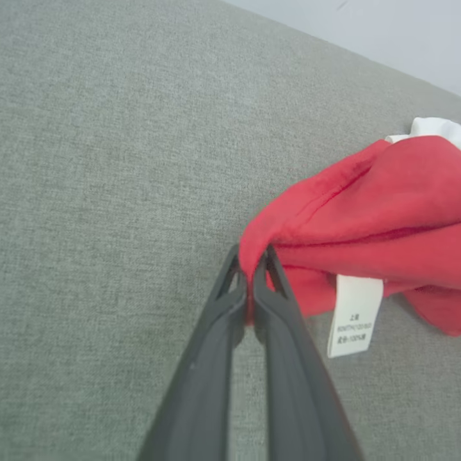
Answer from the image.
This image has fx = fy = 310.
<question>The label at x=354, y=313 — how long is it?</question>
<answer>Approximately 34 millimetres.</answer>
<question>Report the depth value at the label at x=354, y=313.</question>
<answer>Approximately 133 millimetres.</answer>
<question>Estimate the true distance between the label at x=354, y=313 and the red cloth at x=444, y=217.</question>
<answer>Approximately 74 millimetres.</answer>
